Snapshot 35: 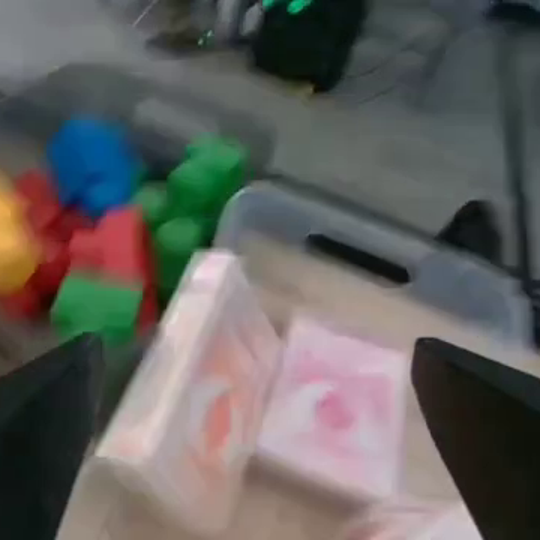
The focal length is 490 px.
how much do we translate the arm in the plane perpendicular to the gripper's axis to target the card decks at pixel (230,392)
left: 0.4 cm, down: 6.7 cm
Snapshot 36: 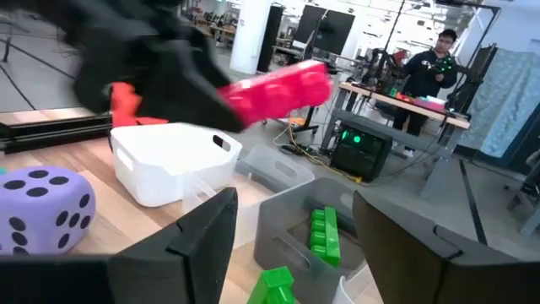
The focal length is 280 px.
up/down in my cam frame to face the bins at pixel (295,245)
down
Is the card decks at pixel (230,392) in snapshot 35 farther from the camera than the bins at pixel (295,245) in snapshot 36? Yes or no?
no
